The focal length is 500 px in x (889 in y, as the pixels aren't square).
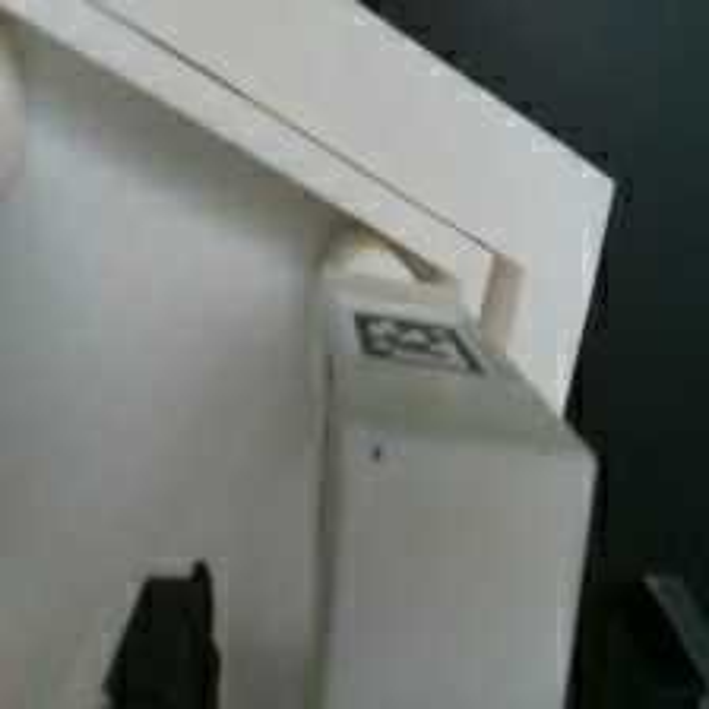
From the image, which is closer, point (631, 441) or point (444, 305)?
point (444, 305)

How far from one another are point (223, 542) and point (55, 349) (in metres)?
0.059

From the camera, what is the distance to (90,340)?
0.483ft

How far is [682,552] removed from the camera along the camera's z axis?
18.7cm

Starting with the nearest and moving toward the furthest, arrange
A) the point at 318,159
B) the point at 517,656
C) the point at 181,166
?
the point at 517,656 < the point at 318,159 < the point at 181,166

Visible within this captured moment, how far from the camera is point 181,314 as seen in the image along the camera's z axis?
0.491ft

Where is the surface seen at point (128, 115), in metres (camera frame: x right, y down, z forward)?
(-0.064, -0.036, 0.140)

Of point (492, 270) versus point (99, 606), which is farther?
point (99, 606)

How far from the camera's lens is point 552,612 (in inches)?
2.48

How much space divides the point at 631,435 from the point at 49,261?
190 millimetres

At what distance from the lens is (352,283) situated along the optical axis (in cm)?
9.4

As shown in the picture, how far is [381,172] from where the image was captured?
4.93 inches

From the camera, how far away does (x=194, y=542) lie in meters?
0.161

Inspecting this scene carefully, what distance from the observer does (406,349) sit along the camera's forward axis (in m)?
0.079

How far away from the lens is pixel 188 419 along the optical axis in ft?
0.507

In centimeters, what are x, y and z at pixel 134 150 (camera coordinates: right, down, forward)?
(-6.3, -3.1, 14.1)

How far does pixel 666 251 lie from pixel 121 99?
173 mm

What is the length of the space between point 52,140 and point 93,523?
65mm

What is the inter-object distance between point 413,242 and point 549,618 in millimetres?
74

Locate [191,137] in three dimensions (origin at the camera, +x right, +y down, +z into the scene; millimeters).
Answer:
(-48, -34, 143)

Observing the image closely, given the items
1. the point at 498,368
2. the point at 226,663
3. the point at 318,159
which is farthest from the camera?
the point at 226,663

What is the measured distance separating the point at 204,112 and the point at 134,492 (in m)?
0.076

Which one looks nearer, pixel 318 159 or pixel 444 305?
pixel 444 305
